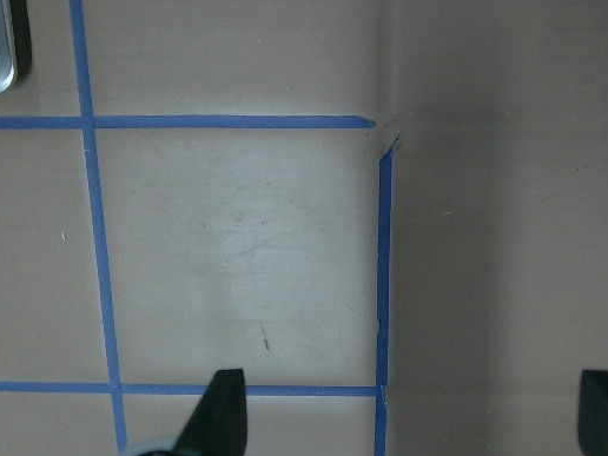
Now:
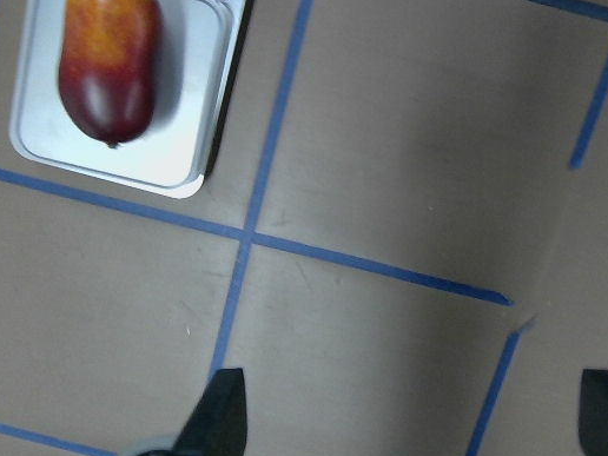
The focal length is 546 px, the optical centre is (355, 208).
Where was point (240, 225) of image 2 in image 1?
[77, 112]
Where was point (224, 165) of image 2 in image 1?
[40, 51]
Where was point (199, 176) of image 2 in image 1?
[12, 67]
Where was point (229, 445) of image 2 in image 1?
on the gripper
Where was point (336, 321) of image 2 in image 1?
[205, 188]
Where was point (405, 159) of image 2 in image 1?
out of view
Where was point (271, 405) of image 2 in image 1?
[169, 293]
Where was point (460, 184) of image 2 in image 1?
[285, 8]
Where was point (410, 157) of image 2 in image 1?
out of view
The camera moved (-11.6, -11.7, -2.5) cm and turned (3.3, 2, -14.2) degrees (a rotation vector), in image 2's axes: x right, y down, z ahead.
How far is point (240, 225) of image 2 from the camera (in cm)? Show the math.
Match in image 1: (77, 112)
Lens distortion: small
Without the rotation = (77, 112) rotated by (-3.3, -2, 14.2) degrees = (85, 75)
Shift in x = 85 - 240 = -155 px
Pixels from centre = 85 - 355 = -270 px
Depth = (focal length * move right - pixels from centre * move ahead) / shift = (546 * (-11.6) - (-270) * (-2.5)) / (-155) = (-6333.6 - 675) / (-155) = -7008.6 / (-155) = 45.2 cm
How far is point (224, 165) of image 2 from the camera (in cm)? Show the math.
Match in image 1: (40, 51)
Lens distortion: small
Without the rotation = (40, 51) rotated by (-3.3, -2, 14.2) degrees = (65, 7)
Shift in x = 65 - 224 = -159 px
Pixels from centre = 65 - 355 = -290 px
Depth = (focal length * move right - pixels from centre * move ahead) / shift = (546 * (-11.6) - (-290) * (-2.5)) / (-159) = (-6333.6 - 725) / (-159) = -7058.6 / (-159) = 44.4 cm
